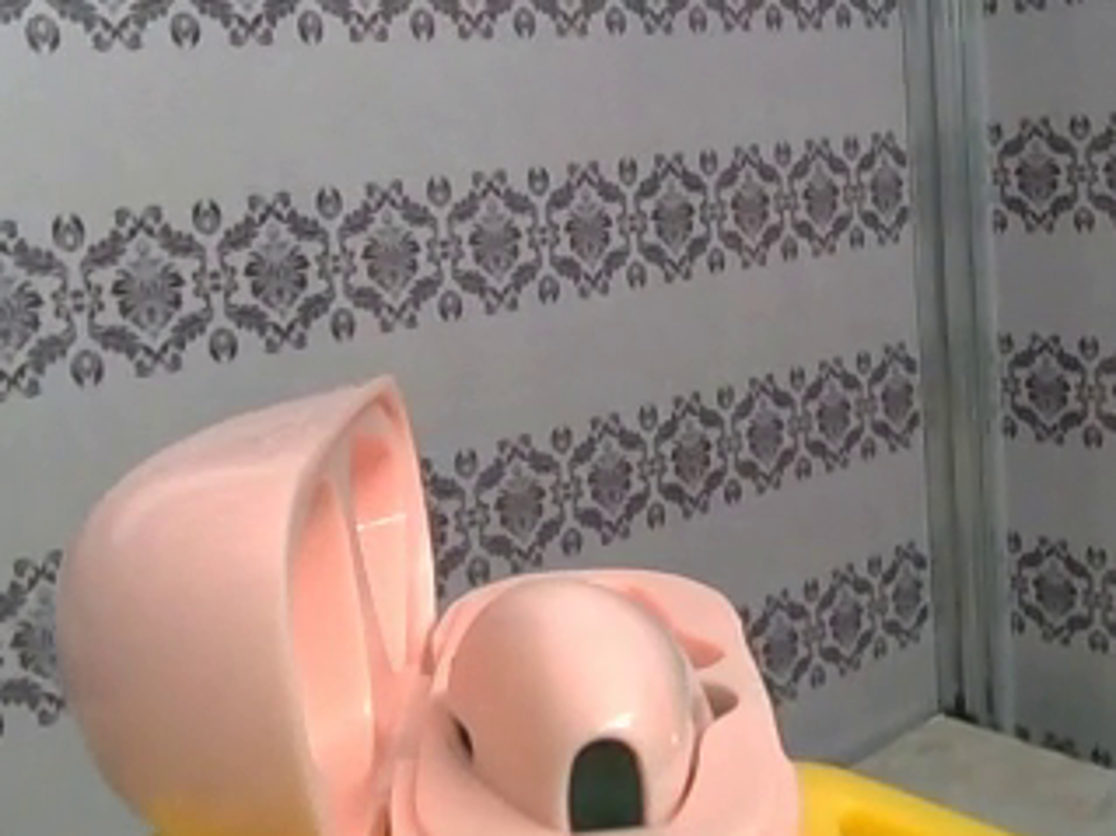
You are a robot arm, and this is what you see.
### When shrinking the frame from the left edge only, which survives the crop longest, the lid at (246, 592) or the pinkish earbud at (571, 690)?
the pinkish earbud

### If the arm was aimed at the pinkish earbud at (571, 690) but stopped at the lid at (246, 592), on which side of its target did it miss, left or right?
left

